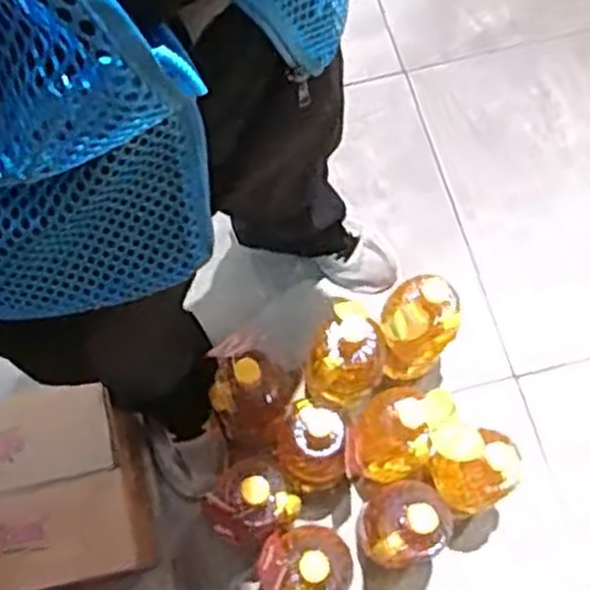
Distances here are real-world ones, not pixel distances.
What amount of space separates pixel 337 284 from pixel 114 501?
524 millimetres

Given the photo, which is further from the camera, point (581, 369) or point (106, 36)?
point (581, 369)

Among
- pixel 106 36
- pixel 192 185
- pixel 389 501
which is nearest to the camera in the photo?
pixel 106 36

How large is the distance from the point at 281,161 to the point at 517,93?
845 millimetres

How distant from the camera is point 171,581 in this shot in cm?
122.0

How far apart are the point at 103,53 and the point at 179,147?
7.10 inches

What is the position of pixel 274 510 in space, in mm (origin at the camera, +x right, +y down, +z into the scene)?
(-27, 279, 1034)

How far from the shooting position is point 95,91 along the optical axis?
0.249m

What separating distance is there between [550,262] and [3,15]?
4.207 ft

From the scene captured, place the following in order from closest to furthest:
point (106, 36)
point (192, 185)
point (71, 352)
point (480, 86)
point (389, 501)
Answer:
point (106, 36) < point (192, 185) < point (71, 352) < point (389, 501) < point (480, 86)

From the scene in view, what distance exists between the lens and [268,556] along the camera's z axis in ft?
3.351

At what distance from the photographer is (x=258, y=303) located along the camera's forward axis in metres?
1.381

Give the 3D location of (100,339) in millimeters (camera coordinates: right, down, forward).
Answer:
(-168, 38, 678)

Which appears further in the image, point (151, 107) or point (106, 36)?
point (151, 107)

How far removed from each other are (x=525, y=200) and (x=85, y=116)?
1281mm

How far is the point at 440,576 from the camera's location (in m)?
1.255

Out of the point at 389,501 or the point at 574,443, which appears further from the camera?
the point at 574,443

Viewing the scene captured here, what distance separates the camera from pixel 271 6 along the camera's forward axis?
418mm

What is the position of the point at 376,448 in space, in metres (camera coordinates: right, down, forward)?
(0.111, 0.211, 1.101)

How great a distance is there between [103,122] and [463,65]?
1.372 m

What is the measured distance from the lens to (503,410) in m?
1.349

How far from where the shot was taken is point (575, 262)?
1.419 meters

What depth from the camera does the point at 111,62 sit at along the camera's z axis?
0.783 feet
